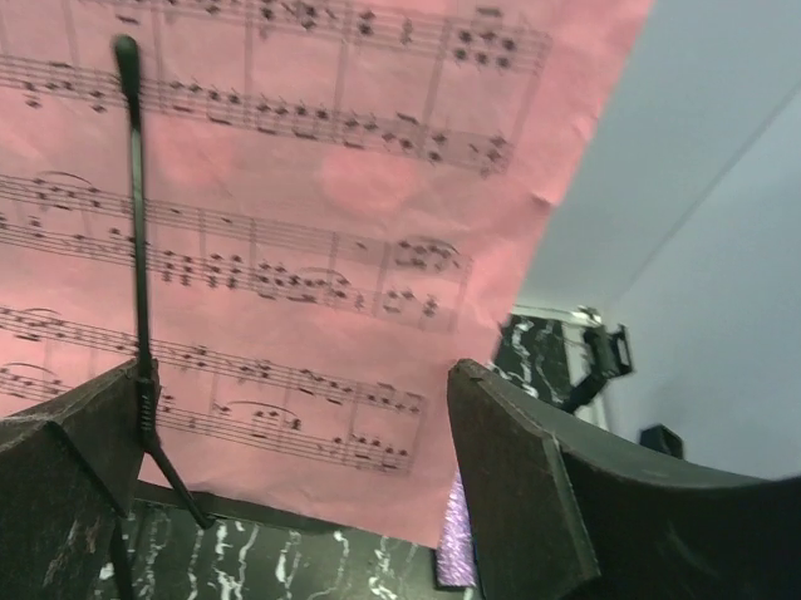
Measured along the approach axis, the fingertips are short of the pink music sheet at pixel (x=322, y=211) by two centimetres.
